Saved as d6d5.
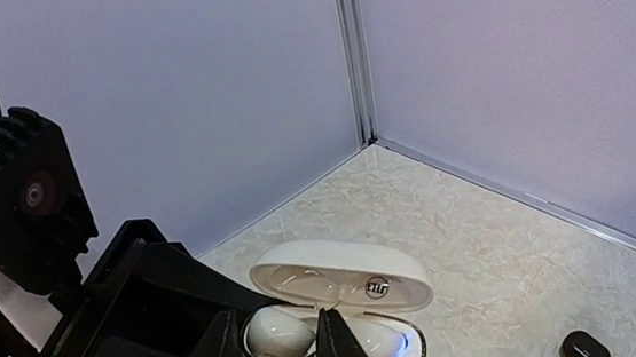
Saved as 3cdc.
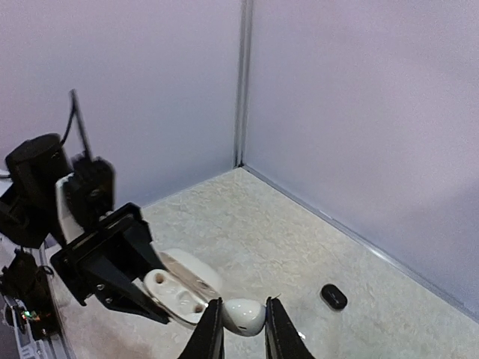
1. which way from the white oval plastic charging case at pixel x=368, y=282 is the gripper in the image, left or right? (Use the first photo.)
left
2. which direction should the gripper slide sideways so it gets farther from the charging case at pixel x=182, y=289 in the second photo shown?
right
